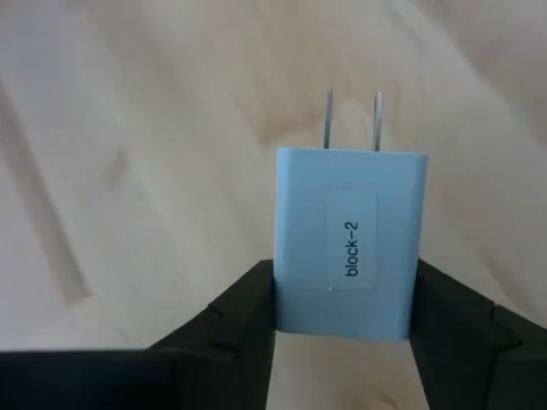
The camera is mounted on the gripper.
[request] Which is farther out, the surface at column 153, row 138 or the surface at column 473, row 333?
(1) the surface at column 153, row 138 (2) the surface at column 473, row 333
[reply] (1)
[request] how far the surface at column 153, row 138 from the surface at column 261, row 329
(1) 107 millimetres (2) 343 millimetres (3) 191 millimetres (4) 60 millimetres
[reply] (1)
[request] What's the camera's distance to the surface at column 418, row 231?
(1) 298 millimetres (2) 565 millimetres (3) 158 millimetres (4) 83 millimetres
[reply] (4)
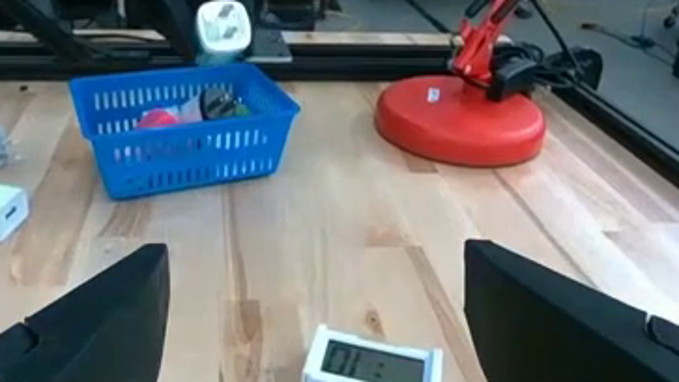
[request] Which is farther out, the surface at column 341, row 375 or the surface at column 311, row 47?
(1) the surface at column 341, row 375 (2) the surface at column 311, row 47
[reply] (2)
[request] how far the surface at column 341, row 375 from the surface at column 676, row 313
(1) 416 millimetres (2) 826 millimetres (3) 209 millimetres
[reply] (3)
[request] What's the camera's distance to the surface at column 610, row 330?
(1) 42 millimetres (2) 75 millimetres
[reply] (2)
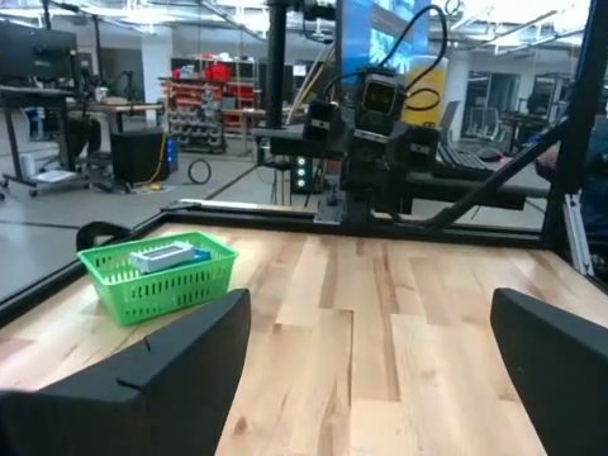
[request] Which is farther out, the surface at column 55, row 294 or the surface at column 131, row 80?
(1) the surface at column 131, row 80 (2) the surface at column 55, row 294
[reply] (1)
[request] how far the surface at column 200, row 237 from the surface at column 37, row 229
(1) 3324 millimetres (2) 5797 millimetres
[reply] (1)
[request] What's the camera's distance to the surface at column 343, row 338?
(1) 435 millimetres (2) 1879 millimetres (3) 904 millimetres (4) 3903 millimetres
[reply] (1)
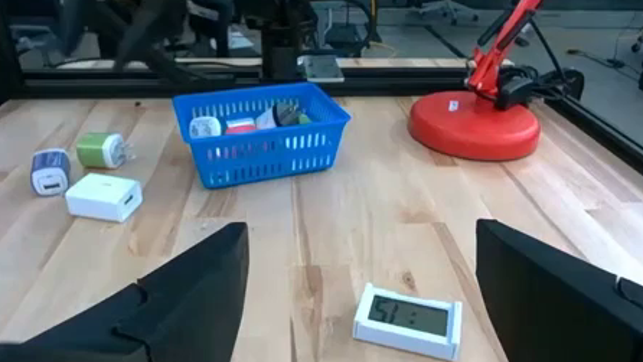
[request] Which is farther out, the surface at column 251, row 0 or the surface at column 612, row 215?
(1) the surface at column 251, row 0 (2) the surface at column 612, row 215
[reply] (1)
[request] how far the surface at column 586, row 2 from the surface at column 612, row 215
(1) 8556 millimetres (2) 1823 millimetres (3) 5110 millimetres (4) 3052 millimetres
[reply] (3)
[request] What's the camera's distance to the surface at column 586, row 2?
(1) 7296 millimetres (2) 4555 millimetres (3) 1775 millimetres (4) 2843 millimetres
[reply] (2)
